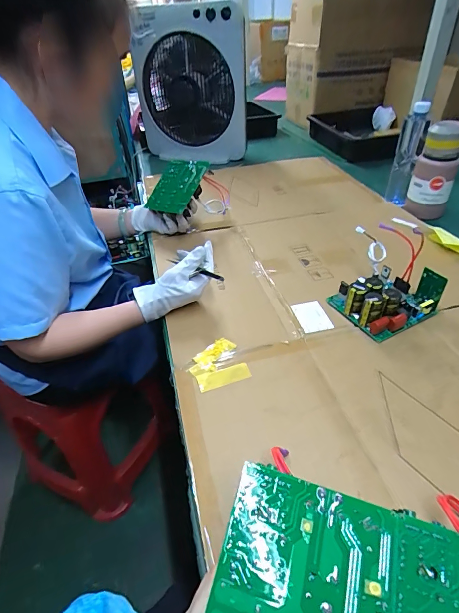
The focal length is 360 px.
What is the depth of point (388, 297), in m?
0.55
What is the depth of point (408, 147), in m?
0.85
